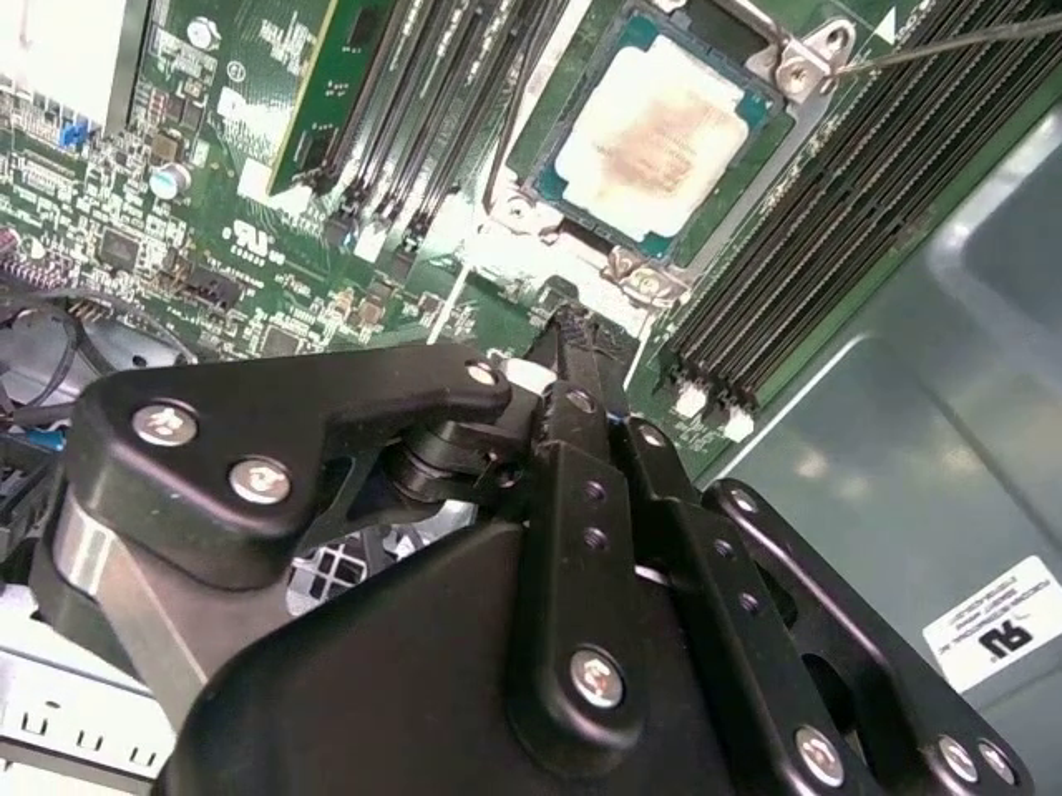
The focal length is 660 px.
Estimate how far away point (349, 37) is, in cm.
15.6
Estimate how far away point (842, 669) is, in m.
0.097
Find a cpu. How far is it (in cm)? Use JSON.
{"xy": [649, 138], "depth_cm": 18.1}
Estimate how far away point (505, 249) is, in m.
0.204
